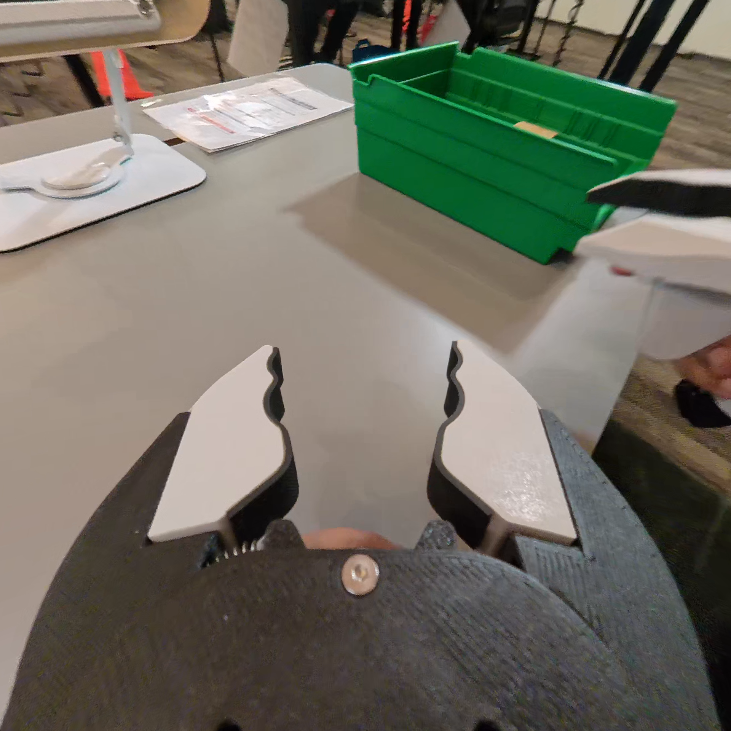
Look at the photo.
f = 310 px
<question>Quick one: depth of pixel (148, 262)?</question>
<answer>283 mm</answer>
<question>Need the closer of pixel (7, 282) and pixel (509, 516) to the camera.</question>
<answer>pixel (509, 516)</answer>
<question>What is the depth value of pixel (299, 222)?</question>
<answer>334 mm</answer>
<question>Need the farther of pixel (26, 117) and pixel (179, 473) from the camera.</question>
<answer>pixel (26, 117)</answer>
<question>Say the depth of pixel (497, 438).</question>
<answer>79 mm</answer>
